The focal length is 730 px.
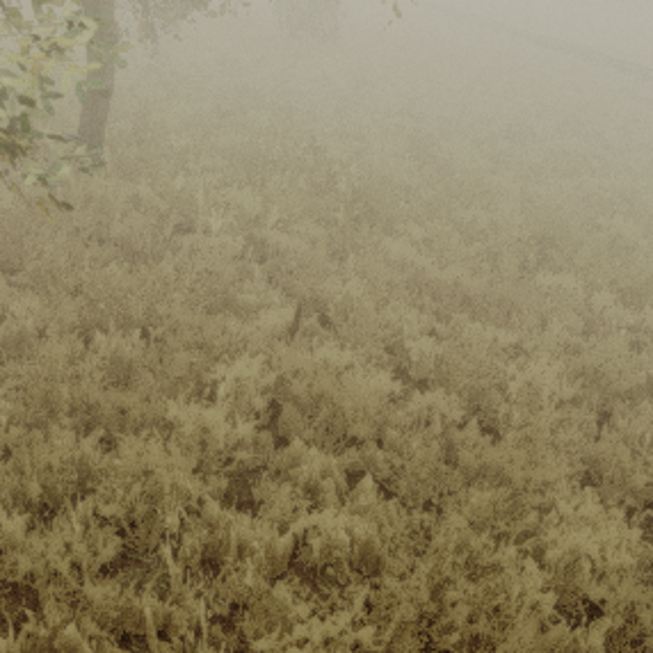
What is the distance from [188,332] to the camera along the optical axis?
237 inches

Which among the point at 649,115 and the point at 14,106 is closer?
the point at 14,106

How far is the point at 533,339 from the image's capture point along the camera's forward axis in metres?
7.51

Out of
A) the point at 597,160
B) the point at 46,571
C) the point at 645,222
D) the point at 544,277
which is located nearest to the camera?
the point at 46,571

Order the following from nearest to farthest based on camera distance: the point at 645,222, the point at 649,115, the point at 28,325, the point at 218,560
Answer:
the point at 218,560 < the point at 28,325 < the point at 645,222 < the point at 649,115

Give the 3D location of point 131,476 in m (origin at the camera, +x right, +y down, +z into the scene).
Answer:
(-1.25, 0.91, 4.69)

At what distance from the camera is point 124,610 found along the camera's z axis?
13.9ft

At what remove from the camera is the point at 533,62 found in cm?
2733

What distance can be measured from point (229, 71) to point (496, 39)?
20291 millimetres

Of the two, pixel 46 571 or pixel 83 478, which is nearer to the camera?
pixel 46 571

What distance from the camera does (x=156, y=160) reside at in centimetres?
961

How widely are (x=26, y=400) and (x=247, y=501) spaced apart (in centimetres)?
179

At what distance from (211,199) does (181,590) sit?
5.19 metres

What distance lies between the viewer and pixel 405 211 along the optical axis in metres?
10.3

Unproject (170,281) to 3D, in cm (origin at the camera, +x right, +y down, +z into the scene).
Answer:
(-147, -44, 670)

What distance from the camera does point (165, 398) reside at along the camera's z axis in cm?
547

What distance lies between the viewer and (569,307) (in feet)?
28.1

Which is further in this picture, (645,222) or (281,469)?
(645,222)

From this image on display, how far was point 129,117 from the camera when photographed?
12101 mm

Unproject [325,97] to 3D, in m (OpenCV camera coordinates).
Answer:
(-0.05, -5.16, 15.76)

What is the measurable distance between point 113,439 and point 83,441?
0.57 m

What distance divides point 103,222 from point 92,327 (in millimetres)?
2172
